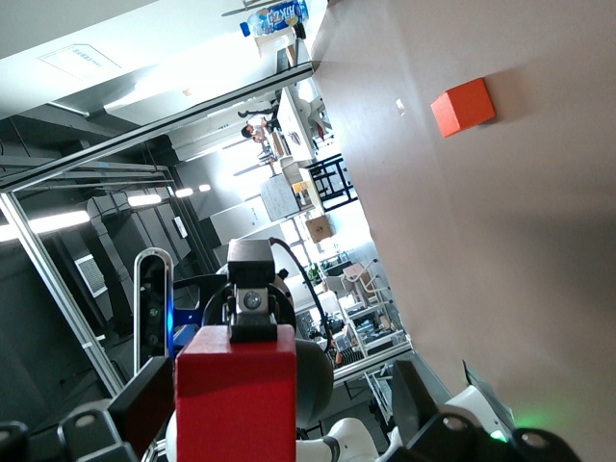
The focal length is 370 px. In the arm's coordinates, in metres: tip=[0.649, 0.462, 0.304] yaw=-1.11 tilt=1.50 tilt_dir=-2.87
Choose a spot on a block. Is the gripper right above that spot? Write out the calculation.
Block: pixel (235, 404)
Spot straight below the gripper: (285, 368)
Offset right in the picture ≈ 0.007 m (as if seen from straight overhead; perspective puts the point's pixel left of the landing spot)
Offset up in the picture ≈ -0.004 m
Picture right, in the arm's axes = (cos(yaw), sin(yaw)) = (cos(-1.11), sin(-1.11)) = (0.445, -0.896)
Picture up, in the arm's axes = (-sin(yaw), cos(yaw)) = (0.896, 0.445)
Move = offset right · picture right + offset up · picture up = 0.007 · (0.445, -0.896) + (-0.004) · (0.896, 0.445) = (0.000, -0.008) m
Goal = tip + move = (0.649, 0.462) + (0.000, -0.008) = (0.649, 0.454) m
Distance to move = √(0.000² + (-0.008)²) = 0.008 m
Lined up (within 0.02 m)? 0.008 < 0.02, so yes
